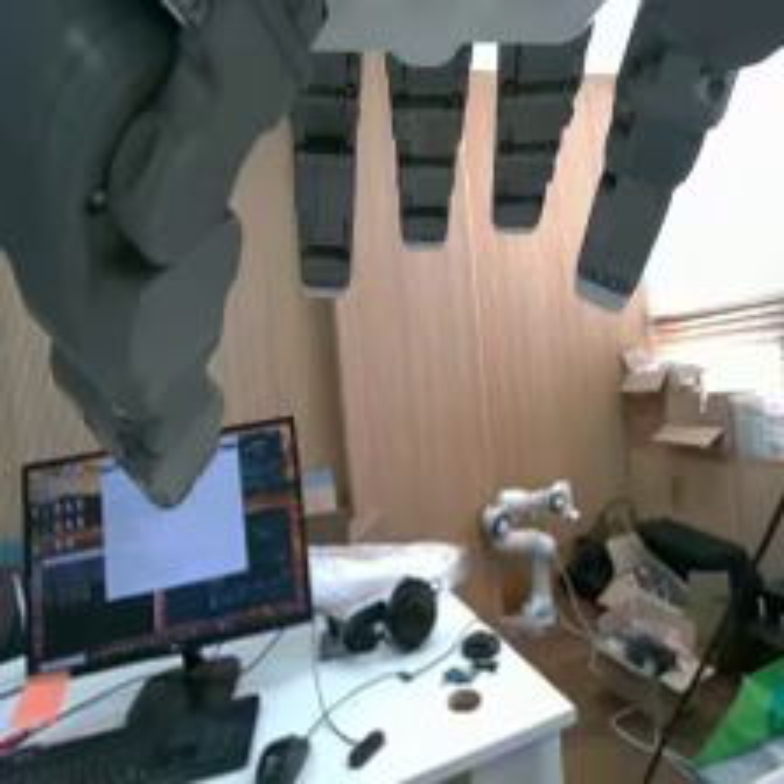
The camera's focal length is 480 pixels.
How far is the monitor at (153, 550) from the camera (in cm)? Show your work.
Physical size ≈ 51.6 cm
Endpoints: (29, 573), (302, 524)
Apparent size = √((302 - 29)² + (573 - 524)²) = 277 px
Depth = focal length · physical size / apparent size = 480 · 51.6 / 277 = 89.4 cm
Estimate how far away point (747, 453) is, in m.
2.38
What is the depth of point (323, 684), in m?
0.92
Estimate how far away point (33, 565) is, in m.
0.91
